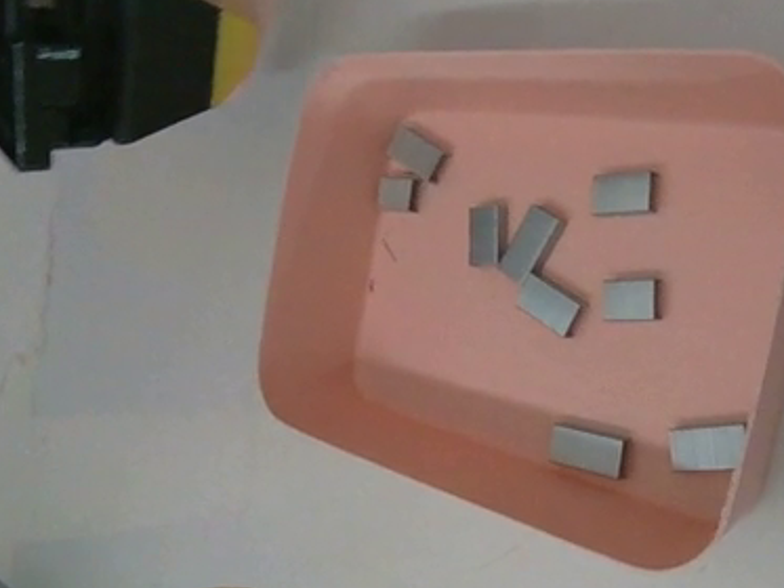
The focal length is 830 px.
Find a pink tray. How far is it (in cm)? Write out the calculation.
Pixel: (522, 68)
Edge pixels: (490, 508), (585, 52)
Apparent span = √((585 − 490)² + (508 − 52)²) = 466 px
Real span ≈ 13.1 cm
Depth = focal length × real span ÷ apparent span = 830 × 13.1 ÷ 466 = 23.3 cm
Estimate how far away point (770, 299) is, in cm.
23.0
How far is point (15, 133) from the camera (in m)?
0.250
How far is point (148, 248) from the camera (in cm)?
43.0
